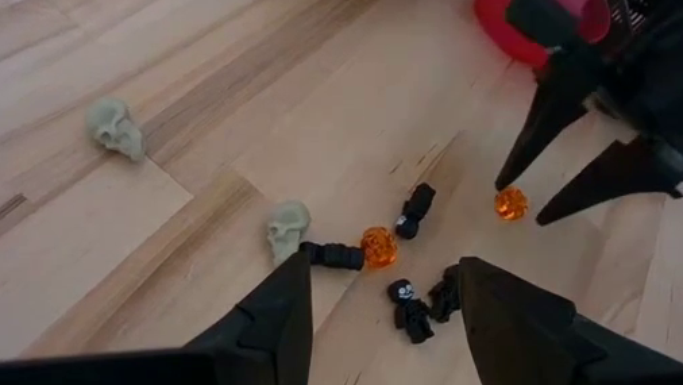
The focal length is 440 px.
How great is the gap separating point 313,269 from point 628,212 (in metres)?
0.273

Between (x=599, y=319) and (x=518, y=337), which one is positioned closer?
(x=518, y=337)

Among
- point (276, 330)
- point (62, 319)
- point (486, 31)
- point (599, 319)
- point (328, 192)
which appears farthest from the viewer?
point (486, 31)

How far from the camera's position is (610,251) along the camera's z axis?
0.318 meters

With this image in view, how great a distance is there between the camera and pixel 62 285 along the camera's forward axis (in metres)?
0.196

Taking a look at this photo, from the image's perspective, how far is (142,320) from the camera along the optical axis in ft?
0.658

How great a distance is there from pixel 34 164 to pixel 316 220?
0.138 metres

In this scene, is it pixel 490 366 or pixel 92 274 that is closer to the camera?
pixel 490 366

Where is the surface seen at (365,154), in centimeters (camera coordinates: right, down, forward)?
(1.5, -2.4, 27.8)

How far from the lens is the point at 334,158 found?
26.9 cm

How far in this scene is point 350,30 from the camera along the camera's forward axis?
0.317 meters

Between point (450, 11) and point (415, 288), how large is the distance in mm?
242

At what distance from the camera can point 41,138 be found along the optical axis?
8.58 inches

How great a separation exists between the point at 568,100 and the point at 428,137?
9.5cm

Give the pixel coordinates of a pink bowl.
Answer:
(497, 11)

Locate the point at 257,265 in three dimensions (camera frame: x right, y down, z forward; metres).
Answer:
(-0.043, 0.038, 0.227)

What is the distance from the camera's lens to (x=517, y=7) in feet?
0.722

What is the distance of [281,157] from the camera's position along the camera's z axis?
0.257 meters
